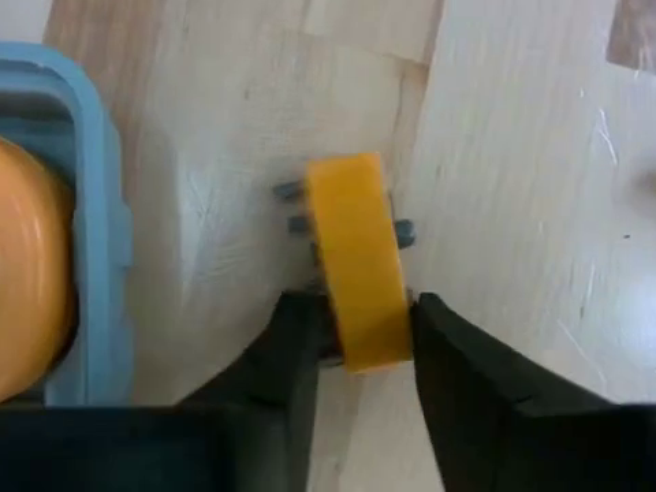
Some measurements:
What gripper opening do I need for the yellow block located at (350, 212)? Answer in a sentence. For the yellow block located at (350, 212), the width is 1.7 cm.
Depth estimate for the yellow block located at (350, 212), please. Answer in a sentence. In this image, the depth of the yellow block located at (350, 212) is roughly 9.7 cm.
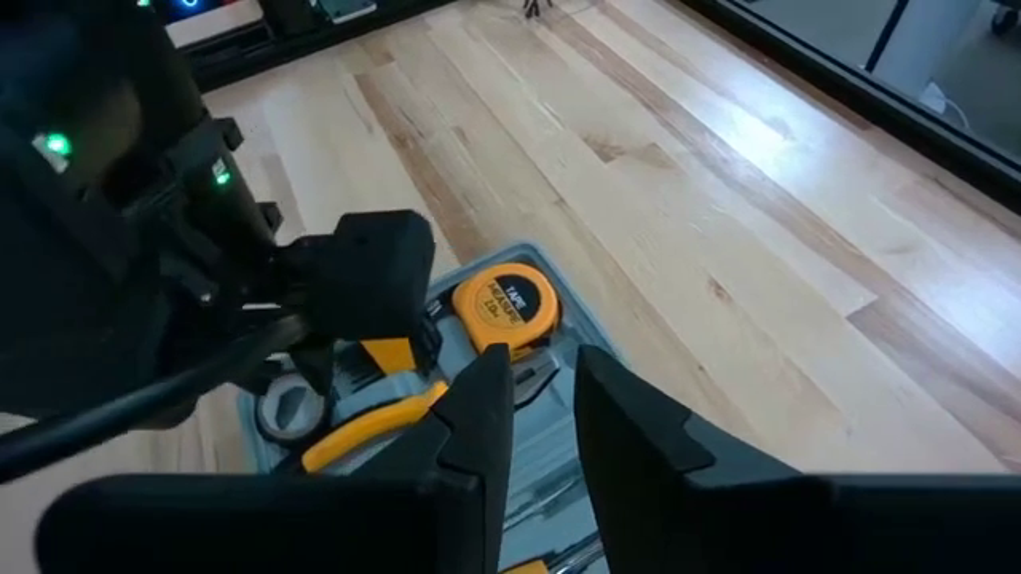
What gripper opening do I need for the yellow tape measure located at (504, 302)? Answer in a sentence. For the yellow tape measure located at (504, 302), the width is 5.5 cm.
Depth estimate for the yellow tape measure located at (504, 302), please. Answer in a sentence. In this image, the depth of the yellow tape measure located at (504, 302) is roughly 30.8 cm.
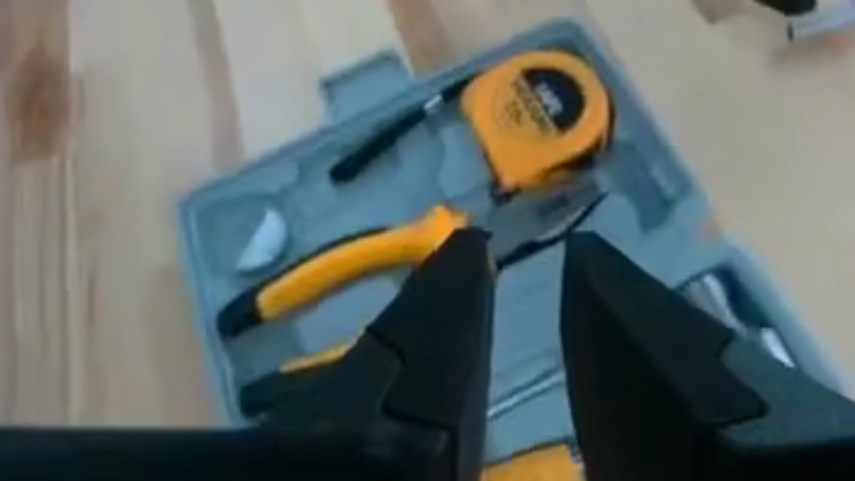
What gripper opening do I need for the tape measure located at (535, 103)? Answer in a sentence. For the tape measure located at (535, 103), the width is 5.7 cm.
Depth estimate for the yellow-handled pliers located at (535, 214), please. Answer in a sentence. In this image, the depth of the yellow-handled pliers located at (535, 214) is roughly 32.1 cm.
